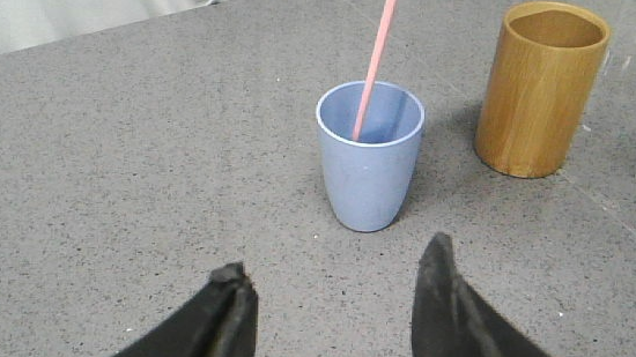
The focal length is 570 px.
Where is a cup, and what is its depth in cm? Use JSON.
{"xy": [369, 162], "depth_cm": 39.1}
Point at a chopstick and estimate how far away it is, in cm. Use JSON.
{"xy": [384, 29], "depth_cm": 35.1}
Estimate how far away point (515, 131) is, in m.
0.480
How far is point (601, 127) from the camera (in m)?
0.563
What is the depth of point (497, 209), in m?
0.481
